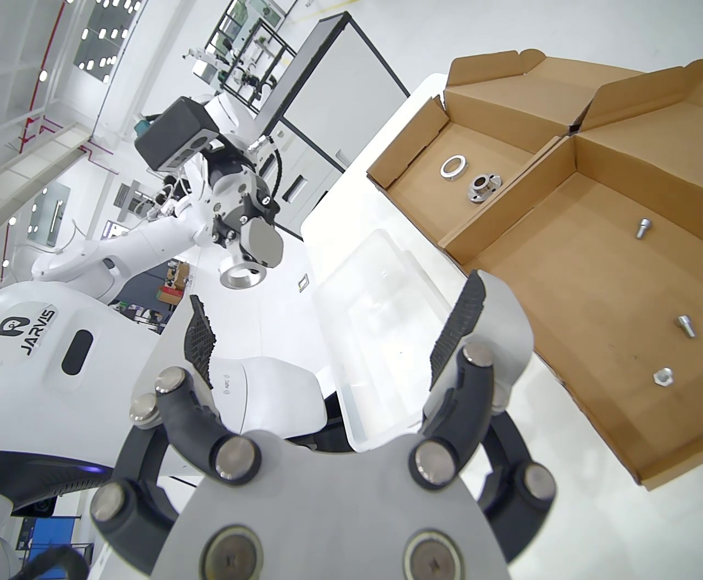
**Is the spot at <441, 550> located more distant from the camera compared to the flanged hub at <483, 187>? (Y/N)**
N

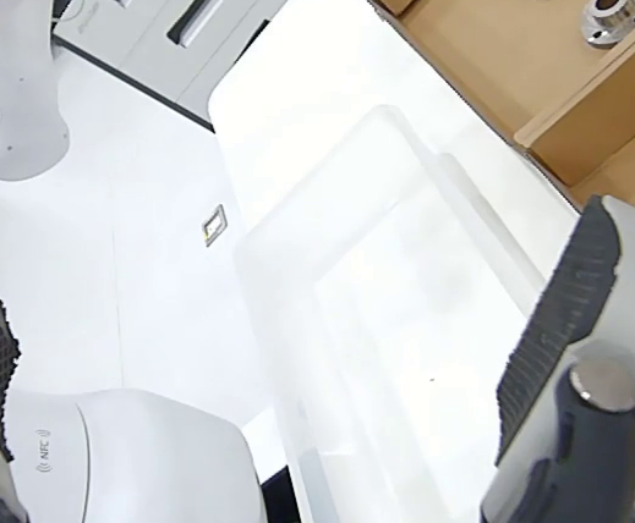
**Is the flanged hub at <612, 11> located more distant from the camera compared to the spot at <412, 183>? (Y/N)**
N

